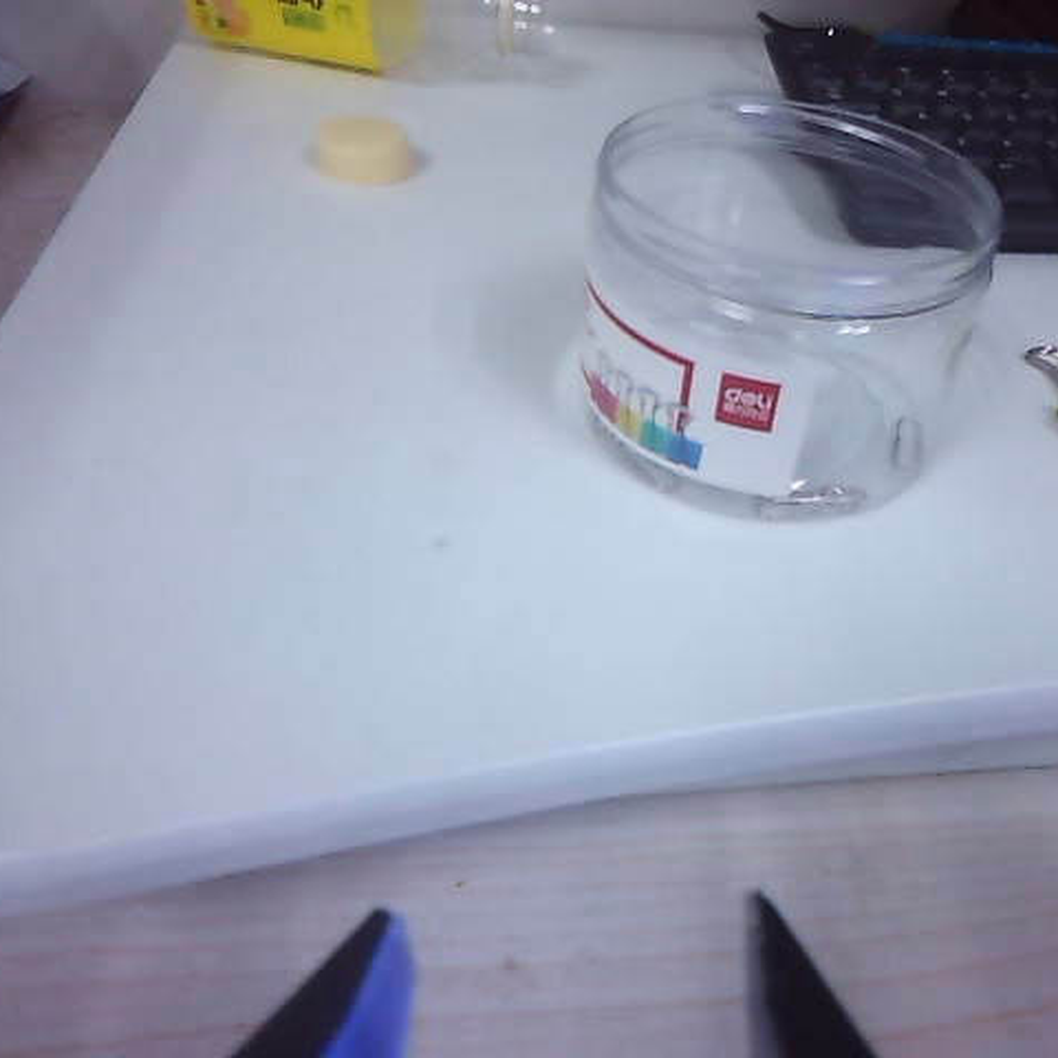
### Can you estimate how wide the yellow cap located at (x=362, y=148) actually is in cm? Leave out the unit.
3.3

### the depth at the table located at (x=283, y=552) in cm? Leave out the unit.
22.1

### Give me the depth of the yellow cap located at (x=362, y=148). [cm] Leave out the unit.
35.5

### Can you estimate how wide the box located at (x=787, y=307) actually is in cm? Leave out the unit.
9.1

